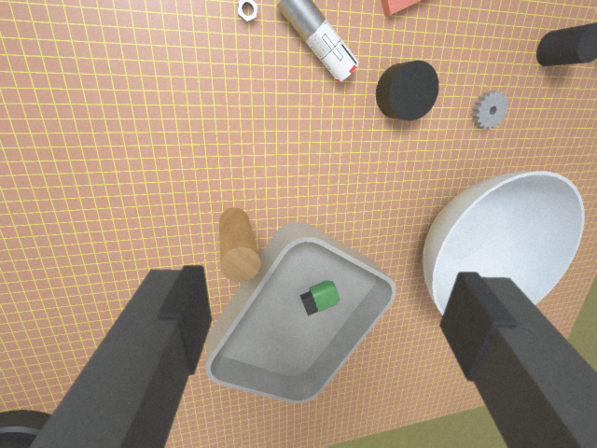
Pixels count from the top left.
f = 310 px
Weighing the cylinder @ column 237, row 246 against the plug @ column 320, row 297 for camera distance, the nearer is the cylinder.
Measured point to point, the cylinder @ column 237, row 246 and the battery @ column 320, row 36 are 0.162 m apart.
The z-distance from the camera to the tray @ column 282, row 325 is 0.338 m.
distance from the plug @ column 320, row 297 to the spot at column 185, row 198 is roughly 0.161 m
